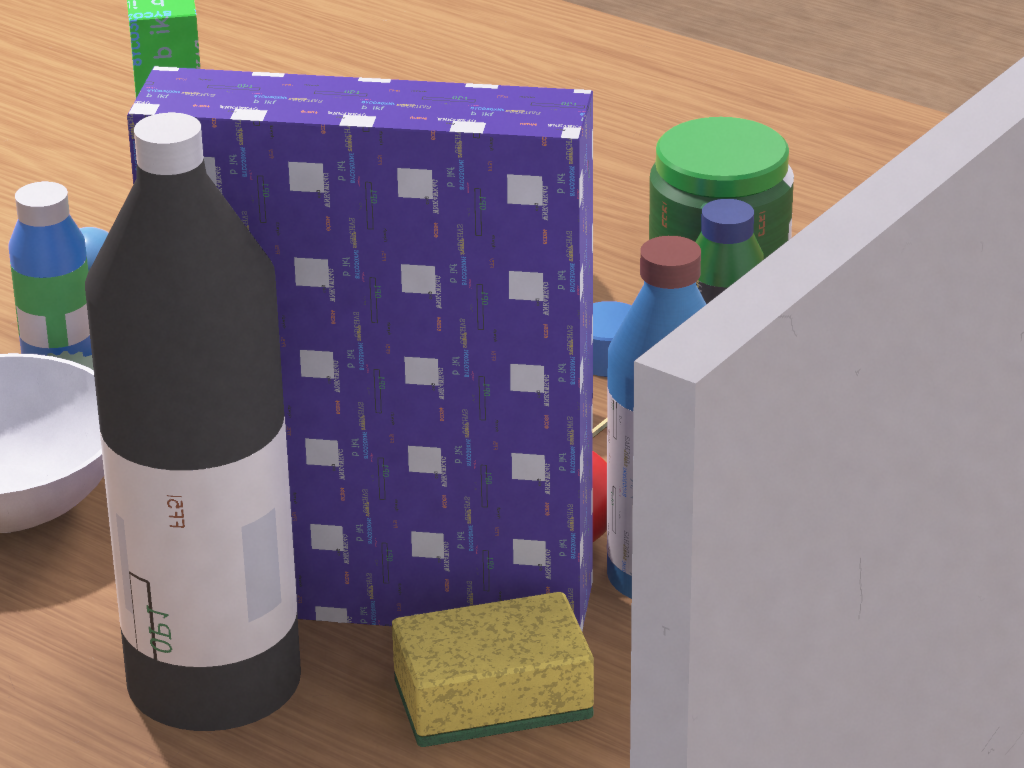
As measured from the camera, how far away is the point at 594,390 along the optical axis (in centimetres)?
172.4

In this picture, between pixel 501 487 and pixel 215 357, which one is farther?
pixel 501 487

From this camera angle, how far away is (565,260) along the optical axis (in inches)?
55.19

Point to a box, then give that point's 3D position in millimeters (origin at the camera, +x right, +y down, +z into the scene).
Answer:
(418, 326), at (-45, -28, 1434)

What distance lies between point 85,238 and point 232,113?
16.75 inches

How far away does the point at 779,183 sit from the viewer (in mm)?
1753

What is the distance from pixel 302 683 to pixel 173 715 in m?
0.070

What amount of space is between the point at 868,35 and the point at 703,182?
7.989ft

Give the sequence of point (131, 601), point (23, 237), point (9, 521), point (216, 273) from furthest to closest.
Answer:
1. point (23, 237)
2. point (9, 521)
3. point (131, 601)
4. point (216, 273)

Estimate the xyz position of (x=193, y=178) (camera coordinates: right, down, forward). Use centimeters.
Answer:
(-14.3, -9.2, 133.7)

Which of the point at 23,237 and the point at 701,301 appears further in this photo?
the point at 23,237

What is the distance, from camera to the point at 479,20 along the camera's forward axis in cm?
214.4

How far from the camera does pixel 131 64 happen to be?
209.1 centimetres

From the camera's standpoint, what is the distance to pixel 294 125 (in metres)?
1.384

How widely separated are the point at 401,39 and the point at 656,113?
0.700 feet

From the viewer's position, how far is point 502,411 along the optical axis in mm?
1453

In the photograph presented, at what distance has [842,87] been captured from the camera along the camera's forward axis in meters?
2.046

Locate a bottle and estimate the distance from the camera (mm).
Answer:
(49, 273), 1716 mm

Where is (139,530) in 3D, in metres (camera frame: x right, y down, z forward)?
(-0.177, 0.069, 1.409)
